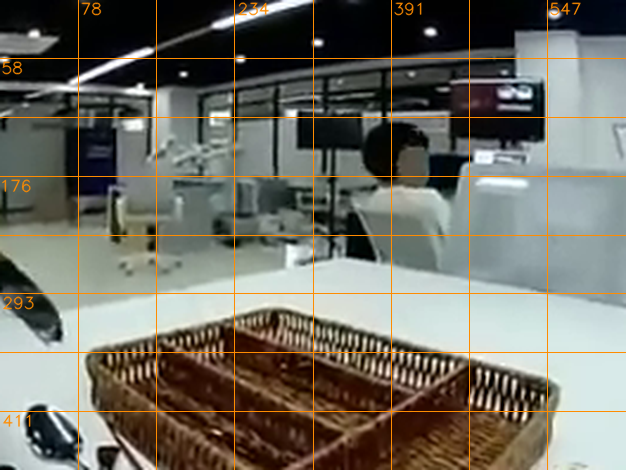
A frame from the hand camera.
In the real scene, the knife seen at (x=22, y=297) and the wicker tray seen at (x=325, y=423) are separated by 0.22m, point to point.
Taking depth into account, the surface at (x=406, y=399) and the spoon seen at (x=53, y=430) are 0.28m apart.
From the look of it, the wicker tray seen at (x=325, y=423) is 0.33m from the camera.
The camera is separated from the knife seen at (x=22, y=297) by 0.20m.
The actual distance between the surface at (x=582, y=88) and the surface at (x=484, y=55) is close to 1.27m.
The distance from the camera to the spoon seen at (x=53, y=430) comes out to 0.34m.
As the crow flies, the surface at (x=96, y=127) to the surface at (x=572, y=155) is 5.18m.
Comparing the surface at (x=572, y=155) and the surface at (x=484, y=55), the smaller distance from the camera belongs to the surface at (x=572, y=155).
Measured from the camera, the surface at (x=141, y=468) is 0.32m away.
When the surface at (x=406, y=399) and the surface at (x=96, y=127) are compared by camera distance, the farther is the surface at (x=96, y=127).
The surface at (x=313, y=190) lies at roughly 5.63m from the camera.
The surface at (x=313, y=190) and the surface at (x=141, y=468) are 5.36m apart.
